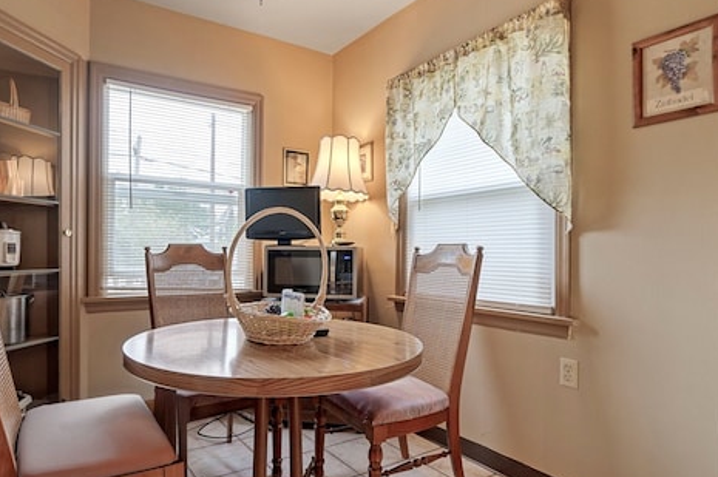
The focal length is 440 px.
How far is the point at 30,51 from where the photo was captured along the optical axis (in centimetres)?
217

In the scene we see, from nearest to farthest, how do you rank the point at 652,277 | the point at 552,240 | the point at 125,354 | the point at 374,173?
1. the point at 125,354
2. the point at 652,277
3. the point at 552,240
4. the point at 374,173

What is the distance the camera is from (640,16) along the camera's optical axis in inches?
73.0

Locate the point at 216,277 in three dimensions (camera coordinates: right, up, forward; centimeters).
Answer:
(-80, -22, 240)

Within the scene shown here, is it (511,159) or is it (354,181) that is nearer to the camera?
(511,159)

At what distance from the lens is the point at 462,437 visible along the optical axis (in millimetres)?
2458

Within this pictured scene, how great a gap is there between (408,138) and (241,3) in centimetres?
136

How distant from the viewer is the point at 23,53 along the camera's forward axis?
7.05 feet

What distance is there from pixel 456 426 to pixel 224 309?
4.27ft

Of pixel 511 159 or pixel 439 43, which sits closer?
pixel 511 159

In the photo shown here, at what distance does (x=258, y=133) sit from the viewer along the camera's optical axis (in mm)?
3202

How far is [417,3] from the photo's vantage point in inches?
112

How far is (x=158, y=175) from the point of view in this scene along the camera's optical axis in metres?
2.84

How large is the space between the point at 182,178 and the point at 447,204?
5.72 feet

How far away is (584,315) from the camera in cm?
198

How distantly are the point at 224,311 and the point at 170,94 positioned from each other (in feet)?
5.03

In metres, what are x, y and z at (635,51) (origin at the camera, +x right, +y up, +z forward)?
(1.05, 0.72, 1.85)

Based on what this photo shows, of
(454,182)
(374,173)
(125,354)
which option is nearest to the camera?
(125,354)

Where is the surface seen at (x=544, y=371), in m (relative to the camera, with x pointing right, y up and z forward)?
(0.84, -0.61, 2.10)

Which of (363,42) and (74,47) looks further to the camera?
(363,42)

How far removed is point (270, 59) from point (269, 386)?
2780mm

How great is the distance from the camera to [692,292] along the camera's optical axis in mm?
1681

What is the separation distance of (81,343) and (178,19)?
2151mm
